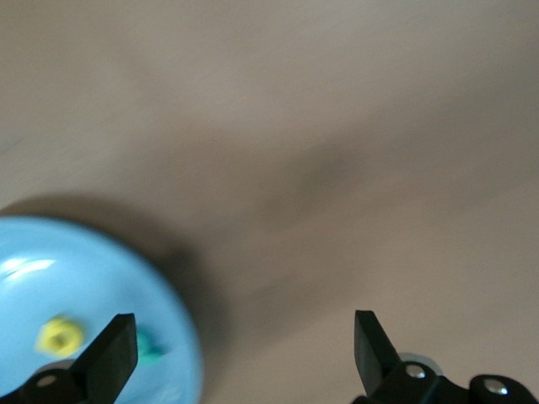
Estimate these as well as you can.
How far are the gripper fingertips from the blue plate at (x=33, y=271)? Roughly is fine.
Around 16 cm

